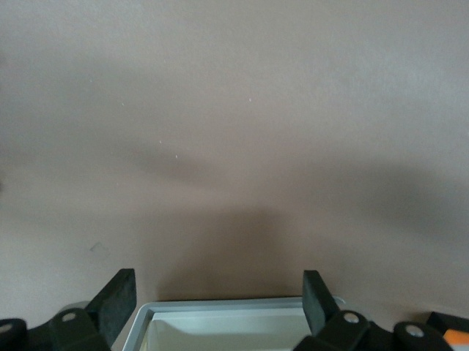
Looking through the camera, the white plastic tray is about 39 cm away.
